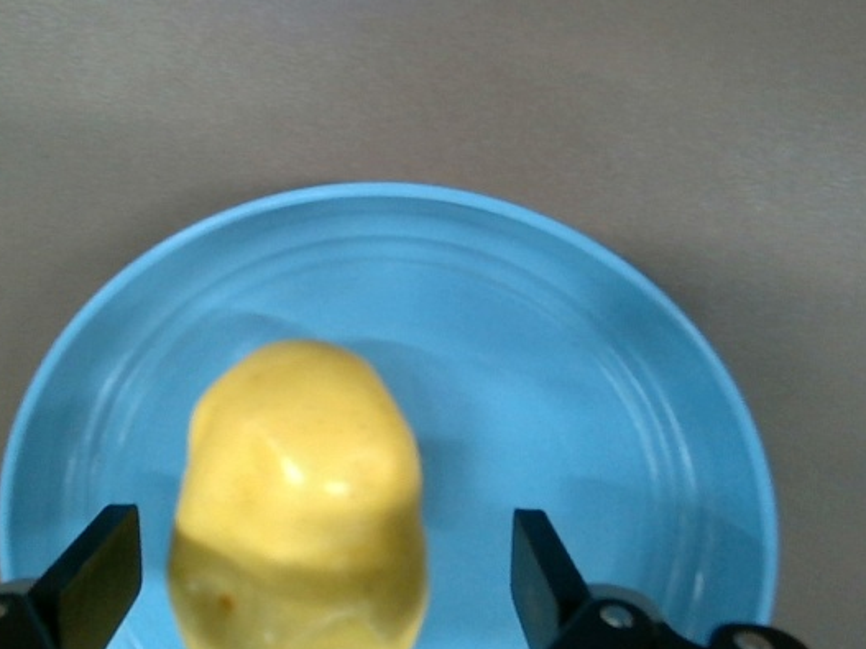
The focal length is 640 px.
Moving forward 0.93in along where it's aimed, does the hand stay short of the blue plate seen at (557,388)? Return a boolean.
False

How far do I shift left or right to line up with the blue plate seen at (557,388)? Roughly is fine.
Something like 6cm to the right.

